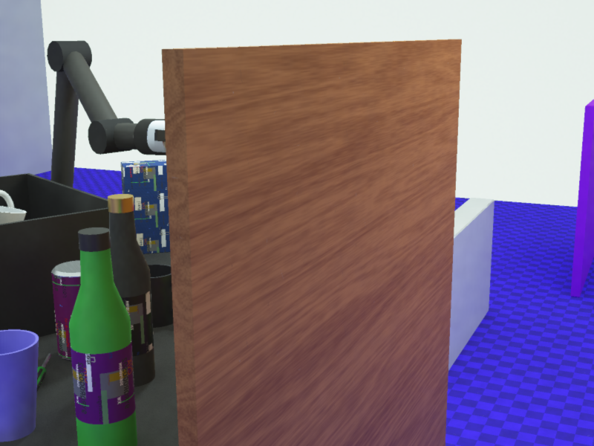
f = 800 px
Operator: Which one's further back, the box at pixel (148, 203) or the bottle at pixel (102, 350)?
Robot: The box
Operator: Which one's further back, the point at (364, 375) or the point at (106, 332)?
Robot: The point at (364, 375)
Operator: Which one's further back, the point at (60, 123) or the point at (399, 392)?
Robot: The point at (60, 123)
Operator: Which one's further back, the point at (27, 343) or the point at (561, 439)?
Robot: The point at (561, 439)
Operator: For the log: distance between the bottle at pixel (102, 350) and the box at pixel (148, 203)?
Robot: 78.7 centimeters
Operator: What's the depth to the point at (136, 326)?
Robot: 95.8 centimeters
